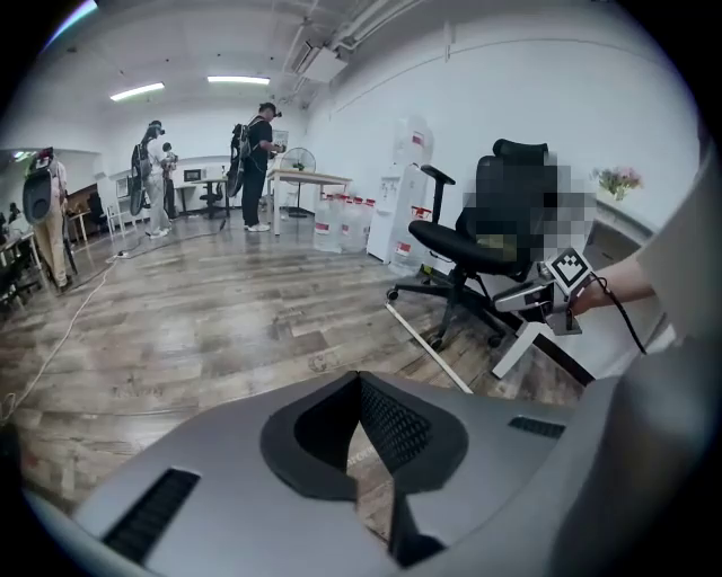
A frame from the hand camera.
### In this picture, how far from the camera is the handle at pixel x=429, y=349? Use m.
around 0.683 m

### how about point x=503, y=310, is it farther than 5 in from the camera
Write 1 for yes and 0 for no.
1

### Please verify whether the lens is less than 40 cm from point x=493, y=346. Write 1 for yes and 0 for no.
0

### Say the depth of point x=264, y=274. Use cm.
around 104.2 cm

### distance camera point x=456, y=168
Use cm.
around 106.7 cm

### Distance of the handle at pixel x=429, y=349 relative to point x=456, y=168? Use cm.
around 135.3 cm

